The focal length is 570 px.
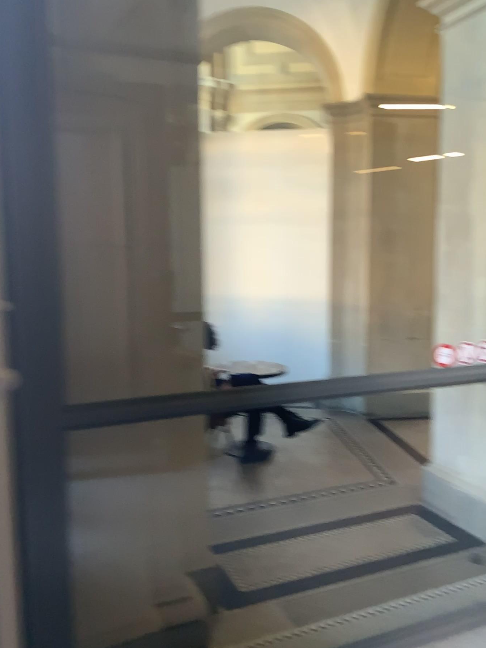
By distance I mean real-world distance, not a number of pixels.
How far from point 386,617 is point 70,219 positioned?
2.23 meters

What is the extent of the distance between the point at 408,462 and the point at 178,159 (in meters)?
3.29

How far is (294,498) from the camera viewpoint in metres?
3.95

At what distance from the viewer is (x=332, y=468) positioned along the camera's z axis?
449 centimetres

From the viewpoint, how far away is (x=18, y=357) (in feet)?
5.44

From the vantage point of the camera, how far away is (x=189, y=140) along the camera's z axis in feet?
7.89

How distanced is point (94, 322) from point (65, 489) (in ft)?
1.86

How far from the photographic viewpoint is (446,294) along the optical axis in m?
3.64

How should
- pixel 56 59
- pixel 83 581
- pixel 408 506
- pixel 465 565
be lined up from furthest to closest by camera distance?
1. pixel 408 506
2. pixel 465 565
3. pixel 83 581
4. pixel 56 59

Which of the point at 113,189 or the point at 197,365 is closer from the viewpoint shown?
the point at 113,189

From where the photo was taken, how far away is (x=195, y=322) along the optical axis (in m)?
2.54

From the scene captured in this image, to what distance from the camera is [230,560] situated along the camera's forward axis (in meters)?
3.14

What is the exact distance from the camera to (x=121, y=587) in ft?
7.19

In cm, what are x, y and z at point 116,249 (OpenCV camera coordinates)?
(-45, -27, 204)

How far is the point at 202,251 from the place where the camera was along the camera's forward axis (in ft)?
8.37

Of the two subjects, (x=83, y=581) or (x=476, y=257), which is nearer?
(x=83, y=581)

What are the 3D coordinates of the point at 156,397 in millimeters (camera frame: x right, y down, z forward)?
(-300, 257, 2010)

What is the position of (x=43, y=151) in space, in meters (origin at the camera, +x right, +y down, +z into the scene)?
(-0.60, -0.52, 1.72)

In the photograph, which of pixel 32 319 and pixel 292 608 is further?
pixel 292 608

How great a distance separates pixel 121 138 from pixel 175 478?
1.41 meters

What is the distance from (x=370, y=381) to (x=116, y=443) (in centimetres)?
102

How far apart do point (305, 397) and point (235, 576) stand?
52.2 inches

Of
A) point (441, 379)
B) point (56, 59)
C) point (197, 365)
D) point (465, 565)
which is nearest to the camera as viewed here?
point (56, 59)
